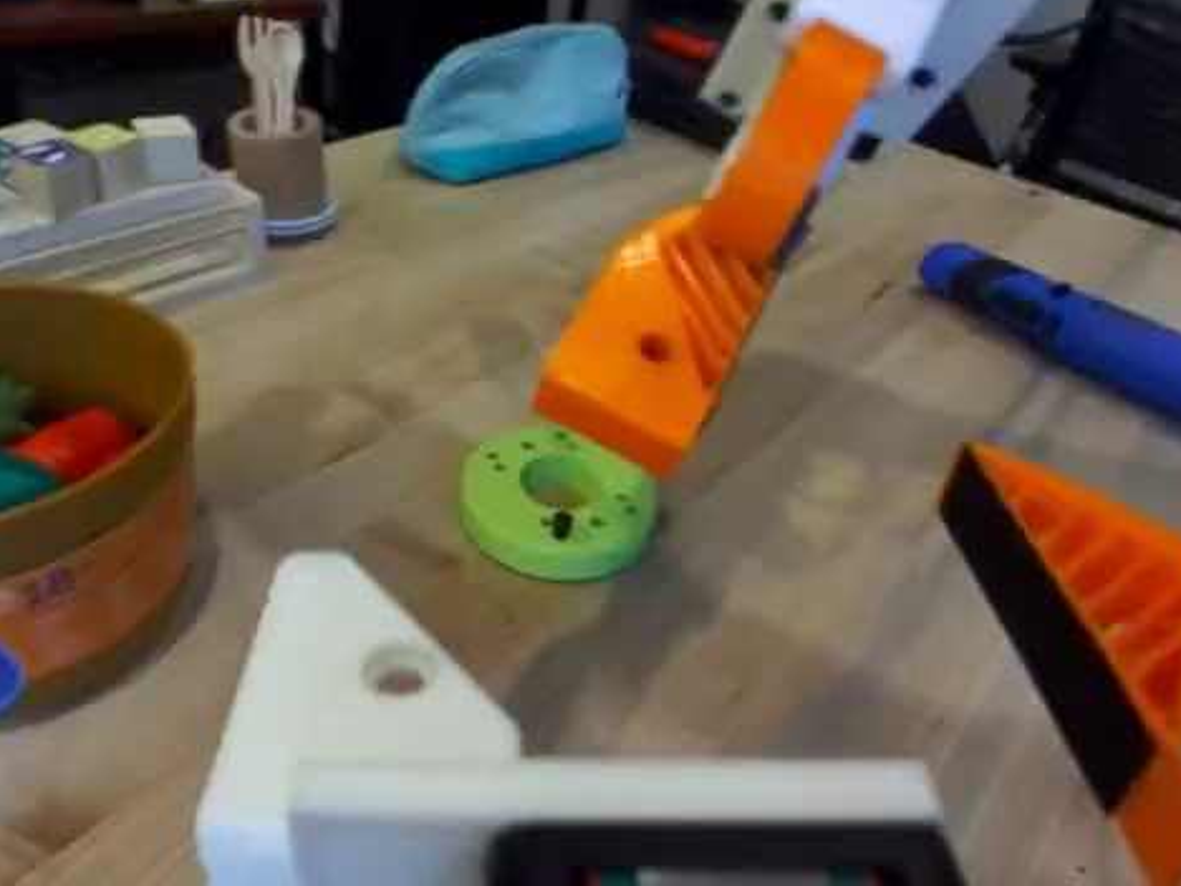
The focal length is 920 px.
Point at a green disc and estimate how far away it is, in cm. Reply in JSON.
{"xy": [561, 506], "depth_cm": 42.1}
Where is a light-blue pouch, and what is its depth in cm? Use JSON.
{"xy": [516, 107], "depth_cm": 72.2}
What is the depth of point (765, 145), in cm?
21.4
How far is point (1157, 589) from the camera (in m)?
0.127
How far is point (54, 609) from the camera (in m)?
0.283
